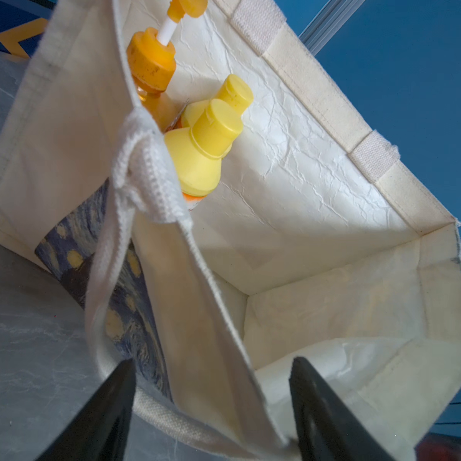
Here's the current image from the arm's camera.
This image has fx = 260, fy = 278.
Which thirds line could the orange dish soap bottle at [150, 52] reach without crossing the centre of the frame: right or left?

left

After a quarter turn clockwise of the image, which of the orange dish soap bottle at [150, 52] or the yellow cap at [219, 125] lies closer to the left edge?

the yellow cap

To drag a selection box from the center of the orange dish soap bottle at [150, 52] to the center of the yellow cap at [219, 125] in top-origin pixel coordinates, would the y displacement be positive or negative?

positive

Someone who gets it wrong says the orange dish soap bottle at [150, 52] is on which side of the gripper in the camera view, left or right?

right

